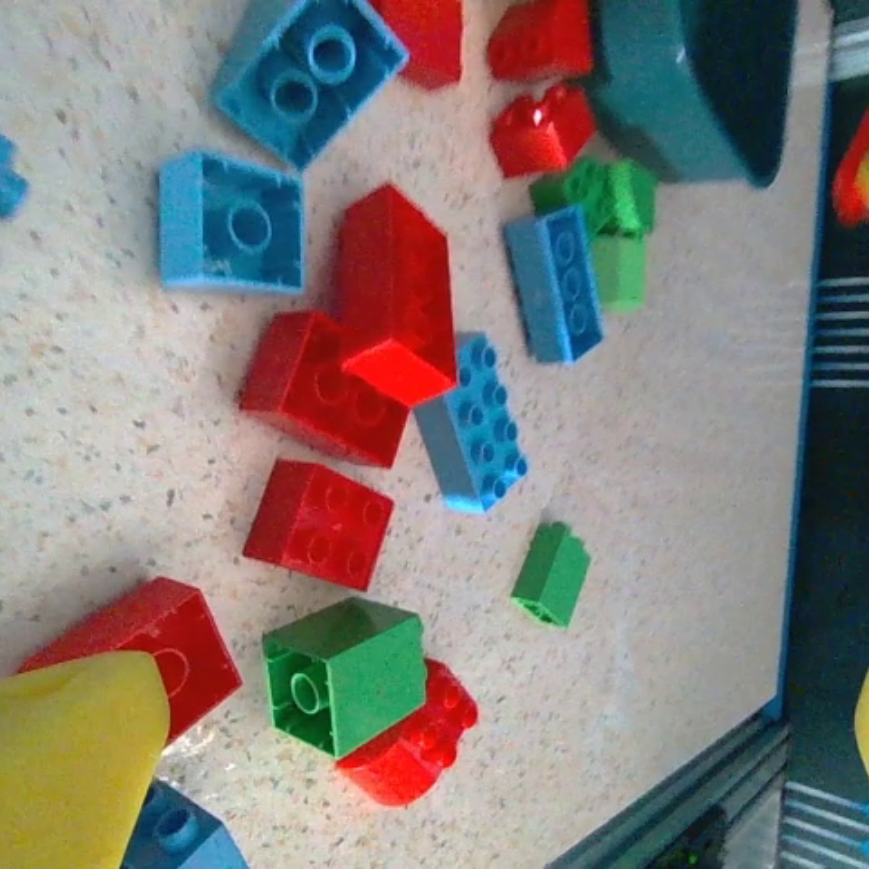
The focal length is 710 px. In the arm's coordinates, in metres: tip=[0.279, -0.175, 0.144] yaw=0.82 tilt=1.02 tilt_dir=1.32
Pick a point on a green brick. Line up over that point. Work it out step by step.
Green brick: pixel (344, 665)
Where the gripper would land: (64, 557)
Offset right in the picture ≈ 0.061 m
Offset up in the picture ≈ -0.039 m
Picture right, in the arm's axes = (cos(yaw), sin(yaw)) = (cos(0.82), sin(0.82)) = (0.682, 0.731)
Picture up, in the arm's axes = (-sin(yaw), cos(yaw)) = (-0.731, 0.682)
Move = offset right × picture right + offset up × picture up = 0.061 × (0.682, 0.731) + (-0.039) × (-0.731, 0.682) = (0.070, 0.018) m
Target = tip + move = (0.279, -0.175) + (0.070, 0.018) = (0.349, -0.157) m
Length of the move = √(0.070² + 0.018²) = 0.072 m
Lined up already (within 0.02 m)? 0.072 ≥ 0.02, so no
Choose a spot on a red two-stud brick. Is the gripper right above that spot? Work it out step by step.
Red two-stud brick: pixel (321, 524)
Where the gripper would land: (64, 557)
Offset right in the picture ≈ 0.063 m
Offset up in the picture ≈ 0.001 m
Picture right, in the arm's axes = (cos(yaw), sin(yaw)) = (cos(0.82), sin(0.82)) = (0.682, 0.731)
Picture up, in the arm's axes = (-sin(yaw), cos(yaw)) = (-0.731, 0.682)
Move = offset right × picture right + offset up × picture up = 0.063 × (0.682, 0.731) + 0.001 × (-0.731, 0.682) = (0.042, 0.047) m
Target = tip + move = (0.279, -0.175) + (0.042, 0.047) = (0.321, -0.128) m
Length of the move = √(0.042² + 0.047²) = 0.063 m
Lined up (within 0.02 m)? 0.063 ≥ 0.02, so no
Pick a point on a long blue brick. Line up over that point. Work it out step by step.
Long blue brick: pixel (549, 254)
Where the gripper would land: (64, 557)
Offset right in the picture ≈ 0.176 m
Offset up in the picture ≈ 0.099 m
Picture right, in the arm's axes = (cos(yaw), sin(yaw)) = (cos(0.82), sin(0.82)) = (0.682, 0.731)
Picture up, in the arm's axes = (-sin(yaw), cos(yaw)) = (-0.731, 0.682)
Move = offset right × picture right + offset up × picture up = 0.176 × (0.682, 0.731) + 0.099 × (-0.731, 0.682) = (0.048, 0.196) m
Target = tip + move = (0.279, -0.175) + (0.048, 0.196) = (0.327, 0.021) m
Length of the move = √(0.048² + 0.196²) = 0.202 m
Lined up already (within 0.02 m)? 0.202 ≥ 0.02, so no
